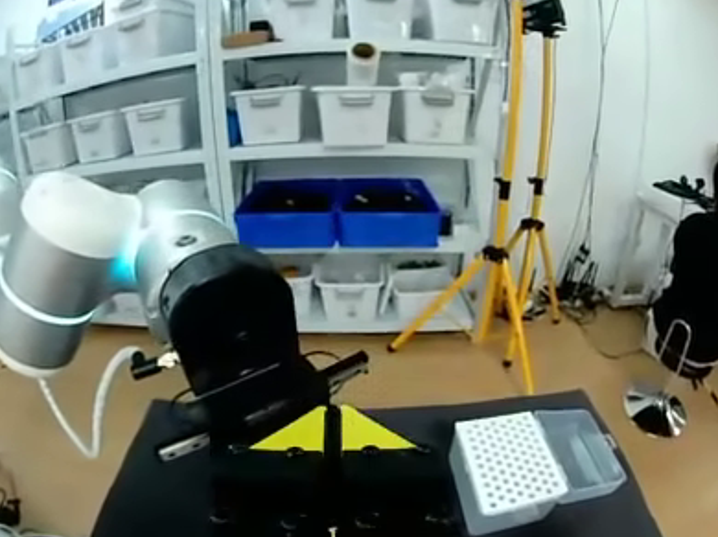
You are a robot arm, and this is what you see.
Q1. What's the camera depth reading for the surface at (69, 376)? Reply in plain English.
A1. The surface at (69, 376) has a depth from the camera of 5.0 ft.

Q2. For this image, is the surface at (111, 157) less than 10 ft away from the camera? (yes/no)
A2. Yes

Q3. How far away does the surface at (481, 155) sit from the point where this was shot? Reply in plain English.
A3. The distance between the lens and the surface at (481, 155) is 4.9 ft.

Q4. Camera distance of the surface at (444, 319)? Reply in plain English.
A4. The range from the camera to the surface at (444, 319) is 6.3 ft.

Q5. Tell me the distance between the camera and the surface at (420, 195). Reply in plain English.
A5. Along the camera's viewing axis, the surface at (420, 195) is 6.2 ft out.

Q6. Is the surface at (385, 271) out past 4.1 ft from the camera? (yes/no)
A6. Yes

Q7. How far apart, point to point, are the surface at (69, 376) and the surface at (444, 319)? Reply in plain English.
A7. Straight-line distance, the surface at (69, 376) to the surface at (444, 319): 6.5 ft.

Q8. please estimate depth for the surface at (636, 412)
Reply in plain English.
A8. The range from the camera to the surface at (636, 412) is 4.5 ft.

